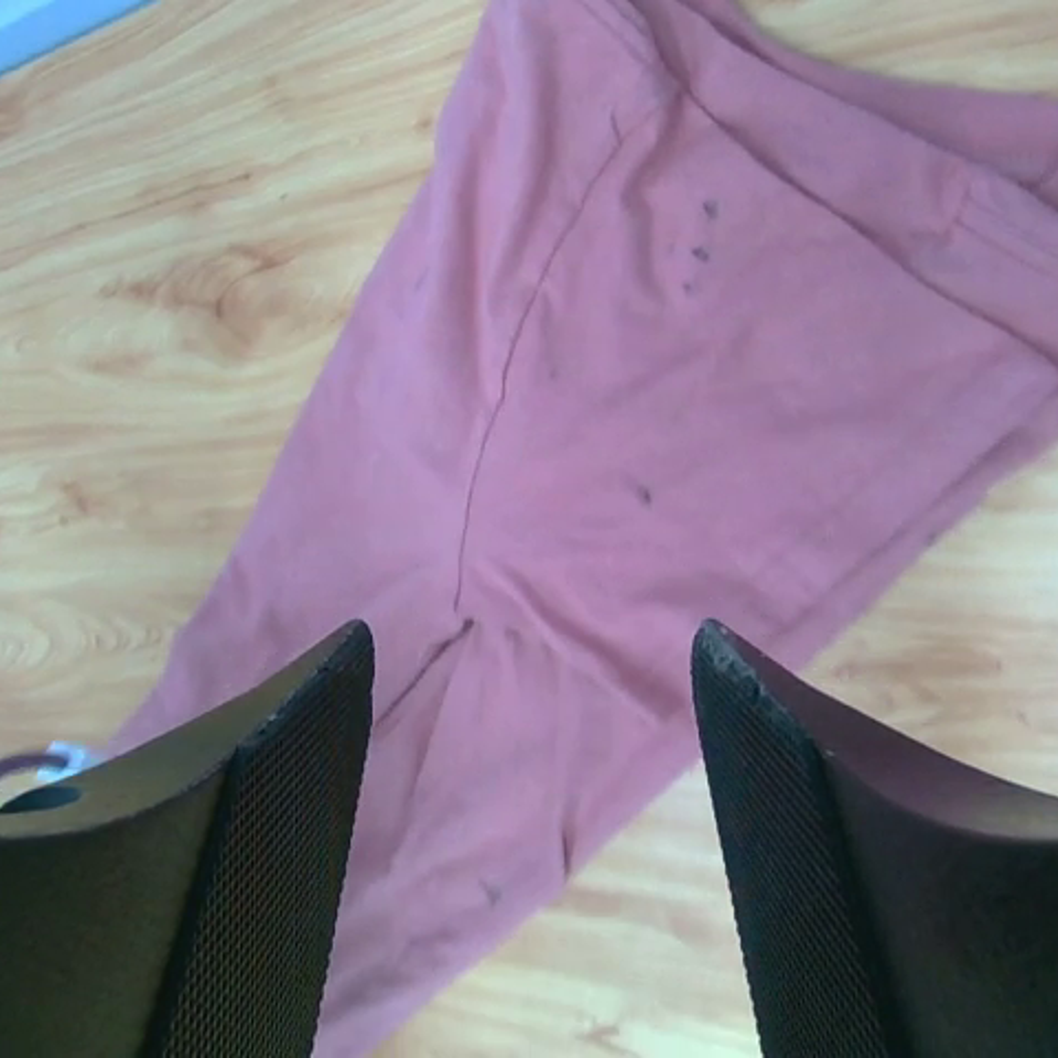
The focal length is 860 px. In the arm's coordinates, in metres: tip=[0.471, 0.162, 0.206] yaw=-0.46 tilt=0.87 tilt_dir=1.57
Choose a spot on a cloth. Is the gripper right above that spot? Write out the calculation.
Cloth: pixel (721, 307)
Where the gripper would land: (770, 532)
Gap right in the image ≈ -0.019 m
Gap up in the image ≈ 0.082 m
Image right, in the arm's axes = (cos(yaw), sin(yaw)) = (cos(-0.46), sin(-0.46)) = (0.896, -0.444)
Image up, in the arm's axes = (-sin(yaw), cos(yaw)) = (0.444, 0.896)
Move = gap right * image right + gap up * image up = -0.019 * (0.896, -0.444) + 0.082 * (0.444, 0.896) = (0.019, 0.082) m
Goal = tip + move = (0.471, 0.162) + (0.019, 0.082) = (0.490, 0.244) m
Length of the move = sqrt(0.019^2 + 0.082^2) = 0.084 m
Lined up (within 0.02 m)? 0.084 >= 0.02, so no
